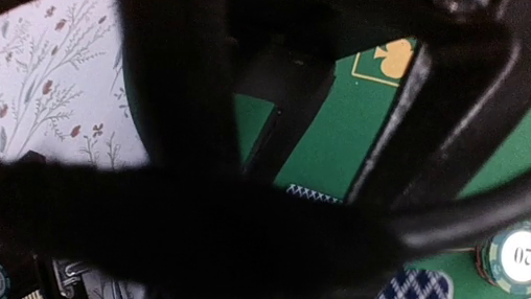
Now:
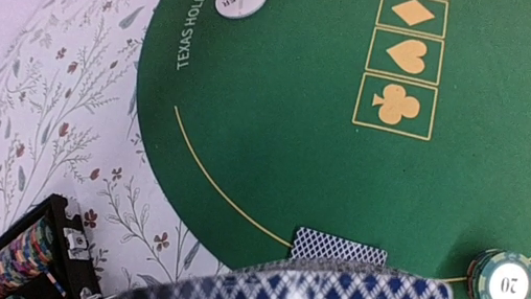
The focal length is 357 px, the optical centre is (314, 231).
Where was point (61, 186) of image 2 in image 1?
[40, 145]
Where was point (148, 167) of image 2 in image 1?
[131, 122]
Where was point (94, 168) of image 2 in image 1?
[75, 125]
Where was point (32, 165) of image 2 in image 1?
[14, 125]
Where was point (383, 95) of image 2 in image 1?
[386, 48]
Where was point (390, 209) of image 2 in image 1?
hidden
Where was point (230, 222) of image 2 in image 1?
hidden
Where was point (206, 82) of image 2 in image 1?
hidden
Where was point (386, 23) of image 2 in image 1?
out of view
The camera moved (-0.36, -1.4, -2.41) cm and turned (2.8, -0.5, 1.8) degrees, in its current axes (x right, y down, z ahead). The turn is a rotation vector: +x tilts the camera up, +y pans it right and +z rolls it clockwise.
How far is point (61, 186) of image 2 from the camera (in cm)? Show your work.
Same point in image 1: (40, 145)
Lens distortion: too large to triangulate
Depth by eye ≈ 27.2 cm
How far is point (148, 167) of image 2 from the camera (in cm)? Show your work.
Same point in image 1: (131, 122)
Lens distortion: too large to triangulate
Depth by eye ≈ 26.0 cm
